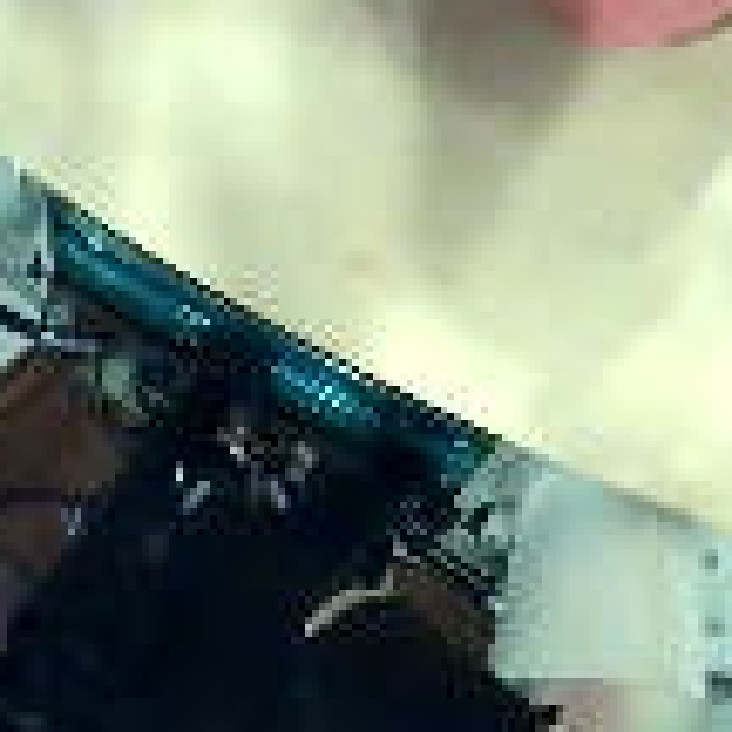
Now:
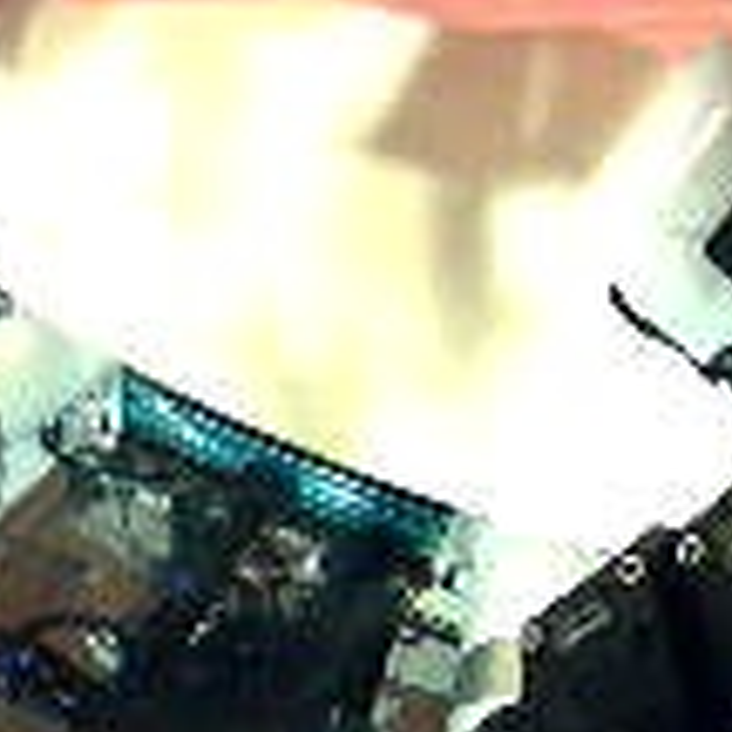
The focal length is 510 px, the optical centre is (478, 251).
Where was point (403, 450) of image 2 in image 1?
[431, 342]
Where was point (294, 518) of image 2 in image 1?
[280, 409]
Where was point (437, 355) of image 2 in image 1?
[521, 161]
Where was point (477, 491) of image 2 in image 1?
[554, 425]
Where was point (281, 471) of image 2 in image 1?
[251, 344]
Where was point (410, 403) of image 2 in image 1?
[453, 256]
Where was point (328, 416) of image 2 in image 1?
[302, 269]
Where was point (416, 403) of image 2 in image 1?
[466, 257]
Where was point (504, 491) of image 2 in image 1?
[602, 430]
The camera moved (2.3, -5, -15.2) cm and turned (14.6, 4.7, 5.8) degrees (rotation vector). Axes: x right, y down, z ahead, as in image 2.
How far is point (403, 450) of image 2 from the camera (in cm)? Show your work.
Same point in image 1: (431, 342)
Lens distortion: too large to triangulate
Estimated depth ≈ 31.5 cm
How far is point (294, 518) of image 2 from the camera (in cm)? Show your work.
Same point in image 1: (280, 409)
Lens distortion: too large to triangulate
Estimated depth ≈ 40.7 cm
